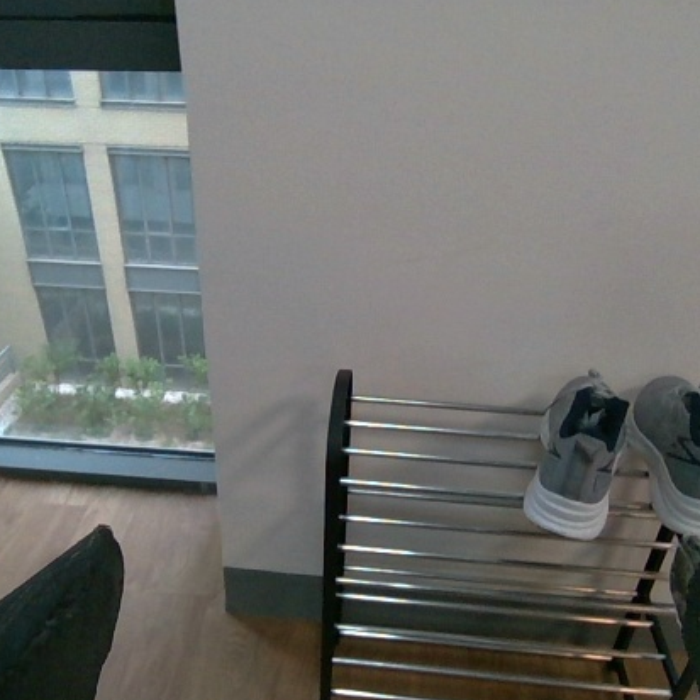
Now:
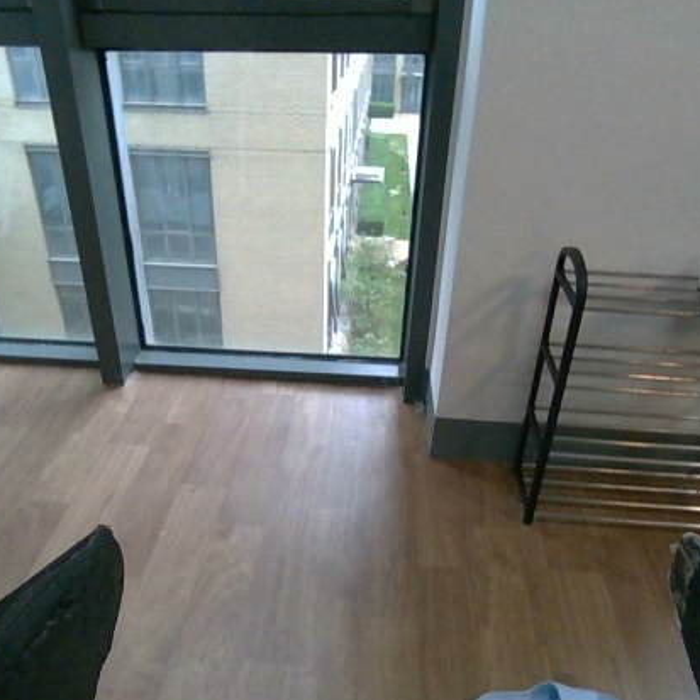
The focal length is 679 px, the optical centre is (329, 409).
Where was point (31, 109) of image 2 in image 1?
[7, 106]
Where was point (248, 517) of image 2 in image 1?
hidden
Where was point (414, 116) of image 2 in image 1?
hidden
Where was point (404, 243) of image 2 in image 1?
hidden
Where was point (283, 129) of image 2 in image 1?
hidden
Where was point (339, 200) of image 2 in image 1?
hidden
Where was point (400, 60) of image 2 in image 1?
hidden
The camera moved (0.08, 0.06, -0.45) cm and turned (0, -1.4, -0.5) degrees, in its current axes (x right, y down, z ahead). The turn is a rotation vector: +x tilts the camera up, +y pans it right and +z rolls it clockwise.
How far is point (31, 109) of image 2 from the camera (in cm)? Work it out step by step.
Match in image 1: (7, 106)
Lens distortion: small
Without the rotation = (7, 106) rotated by (0, 1.4, 0.5) degrees = (30, 107)
Shift in y = 107 − 109 = -2 px, too small to triangulate
Estimated depth ≈ 156.0 cm
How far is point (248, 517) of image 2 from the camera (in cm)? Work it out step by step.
Match in image 1: hidden, so can't triangulate
Estimated depth ≈ 126.7 cm
